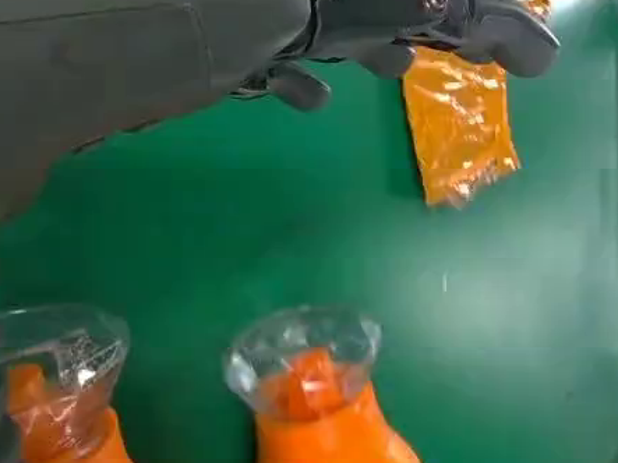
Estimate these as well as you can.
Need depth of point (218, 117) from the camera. 25.0 cm
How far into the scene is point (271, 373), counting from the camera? 24.0 cm
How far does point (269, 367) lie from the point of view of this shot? 24.1 cm
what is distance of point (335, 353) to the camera 24.2 cm
